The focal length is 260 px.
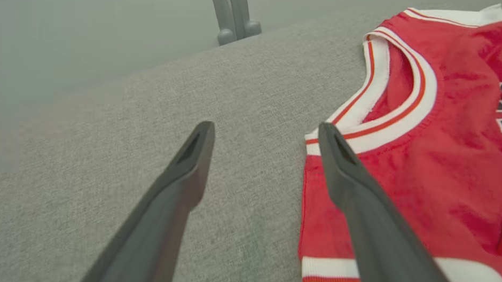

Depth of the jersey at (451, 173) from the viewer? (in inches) 5 in
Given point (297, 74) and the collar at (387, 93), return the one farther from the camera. Point (297, 74)
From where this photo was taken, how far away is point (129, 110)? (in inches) 10 in
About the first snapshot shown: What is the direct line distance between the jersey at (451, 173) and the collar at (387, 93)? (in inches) 3 in
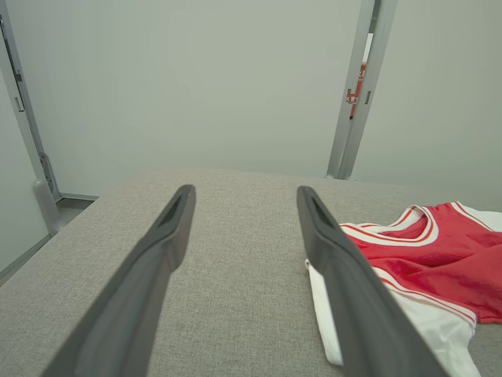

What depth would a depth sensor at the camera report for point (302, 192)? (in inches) 4 in
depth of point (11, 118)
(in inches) 22 in
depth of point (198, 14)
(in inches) 25 in
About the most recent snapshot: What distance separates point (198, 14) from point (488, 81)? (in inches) 31 in
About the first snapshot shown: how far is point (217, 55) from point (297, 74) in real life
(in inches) 4 in
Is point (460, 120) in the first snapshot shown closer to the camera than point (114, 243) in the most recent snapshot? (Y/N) Y
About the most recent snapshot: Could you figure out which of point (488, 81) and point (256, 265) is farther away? Point (488, 81)
